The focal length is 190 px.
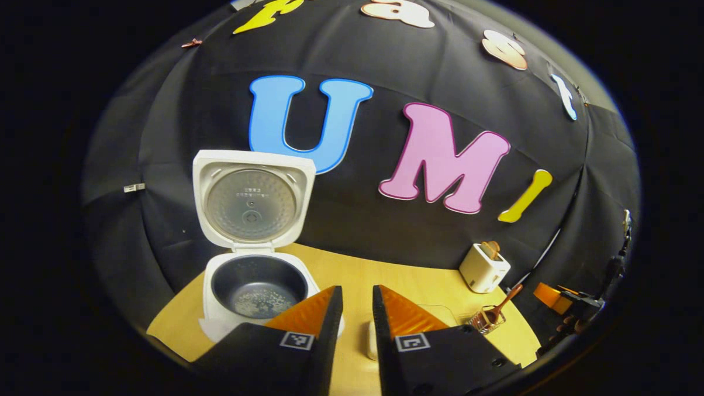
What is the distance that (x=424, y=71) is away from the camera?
35.1 cm

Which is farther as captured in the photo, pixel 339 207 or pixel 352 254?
pixel 352 254

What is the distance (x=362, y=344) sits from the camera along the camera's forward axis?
32.1 centimetres

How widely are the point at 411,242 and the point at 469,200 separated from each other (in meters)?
0.260

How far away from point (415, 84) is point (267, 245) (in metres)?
0.581

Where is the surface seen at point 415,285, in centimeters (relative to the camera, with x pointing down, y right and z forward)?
(36.6, 23.2, 59.3)

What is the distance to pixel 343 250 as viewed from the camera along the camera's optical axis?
677 millimetres

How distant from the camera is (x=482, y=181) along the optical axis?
48.2 centimetres

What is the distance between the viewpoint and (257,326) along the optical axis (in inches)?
2.57

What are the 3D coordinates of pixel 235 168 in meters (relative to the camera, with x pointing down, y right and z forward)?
(-0.061, -0.209, 0.287)

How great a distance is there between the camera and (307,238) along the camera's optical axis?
654 millimetres

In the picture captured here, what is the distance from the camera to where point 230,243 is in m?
0.355

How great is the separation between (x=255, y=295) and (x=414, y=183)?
542 millimetres

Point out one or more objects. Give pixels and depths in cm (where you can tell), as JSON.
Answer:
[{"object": "toaster", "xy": [482, 267], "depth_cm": 54.9}, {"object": "white rice cooker", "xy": [220, 316]}]

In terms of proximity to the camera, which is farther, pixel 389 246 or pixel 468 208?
pixel 389 246

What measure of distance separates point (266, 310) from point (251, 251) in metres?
0.163

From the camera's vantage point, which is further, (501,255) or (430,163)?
(501,255)

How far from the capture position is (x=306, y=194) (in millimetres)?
384
